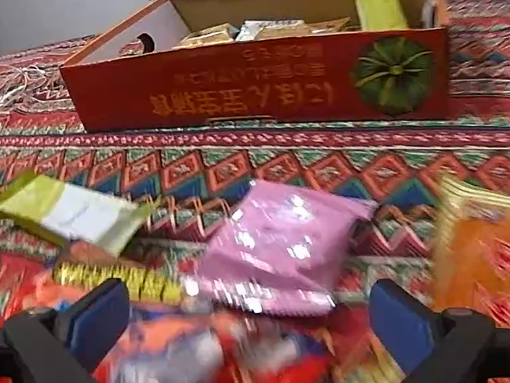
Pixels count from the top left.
[request] Looking at this photo, which side of the green packet at (71, 212) holds the pink packet at (283, 250), right or left?
(1) right
(2) left
[reply] (1)
[request] If the green packet at (71, 212) were pushed directly toward the centre of the photo, which way would it move in the image, right or left?
(1) right
(2) left
[reply] (1)
